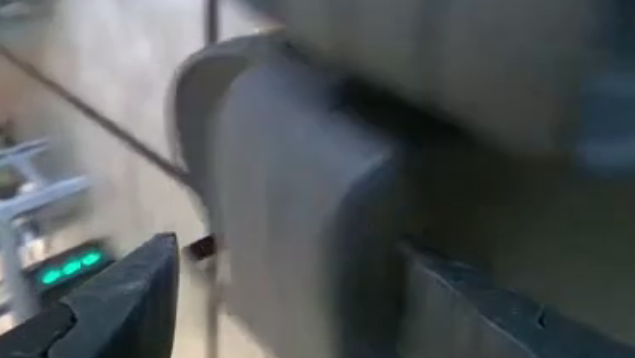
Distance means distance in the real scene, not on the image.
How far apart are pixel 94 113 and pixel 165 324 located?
2.891 metres

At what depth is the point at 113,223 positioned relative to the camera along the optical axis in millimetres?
3037

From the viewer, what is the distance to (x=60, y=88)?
295.6cm

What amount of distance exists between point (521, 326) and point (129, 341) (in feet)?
0.161

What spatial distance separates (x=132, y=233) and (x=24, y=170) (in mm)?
1130

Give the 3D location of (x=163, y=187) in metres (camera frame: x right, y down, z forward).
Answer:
(-0.708, 0.040, 2.463)

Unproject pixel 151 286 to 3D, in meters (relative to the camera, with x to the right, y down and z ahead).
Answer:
(-0.025, 0.016, 0.079)

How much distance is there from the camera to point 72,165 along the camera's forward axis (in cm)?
320.3

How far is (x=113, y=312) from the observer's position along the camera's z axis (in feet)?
0.225

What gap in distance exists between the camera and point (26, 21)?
299.7 cm

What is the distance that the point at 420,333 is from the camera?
0.093 meters

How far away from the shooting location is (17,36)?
3.190 meters

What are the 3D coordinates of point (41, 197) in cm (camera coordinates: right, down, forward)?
(-167.1, 11.7, 315.8)

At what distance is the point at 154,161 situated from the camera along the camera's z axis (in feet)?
7.993

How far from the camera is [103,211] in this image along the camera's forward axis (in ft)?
10.120

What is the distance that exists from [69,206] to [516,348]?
3.783 meters
